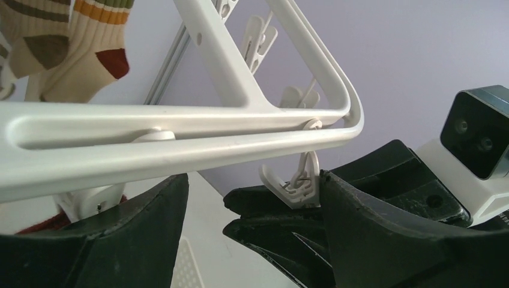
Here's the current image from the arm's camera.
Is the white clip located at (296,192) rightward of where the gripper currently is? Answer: yes
